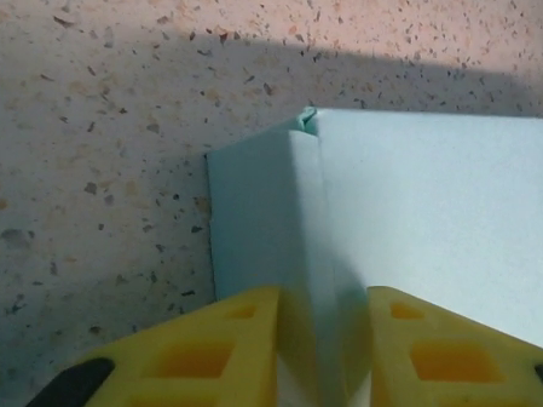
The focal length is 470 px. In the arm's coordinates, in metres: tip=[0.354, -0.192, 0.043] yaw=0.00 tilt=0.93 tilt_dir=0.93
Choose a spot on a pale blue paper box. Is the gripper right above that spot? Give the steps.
Pale blue paper box: at (473, 227)
Where the gripper would land: (322, 313)
Offset right in the image ~ 0.042 m
Offset up in the image ~ 0.018 m
Image right, in the arm's axes = (cos(yaw), sin(yaw)) = (cos(0.00), sin(0.00)) = (1.000, 0.000)
Image up, in the arm's axes = (-sin(yaw), cos(yaw)) = (0.000, 1.000)
Move = offset right * image right + offset up * image up = 0.042 * (1.000, 0.000) + 0.018 * (0.000, 1.000) = (0.042, 0.018) m
New position = tip + move = (0.354, -0.192) + (0.042, 0.018) = (0.396, -0.174) m
Length of the move = sqrt(0.042**2 + 0.018**2) = 0.046 m
Lined up (within 0.02 m)? 0.046 >= 0.02, so no
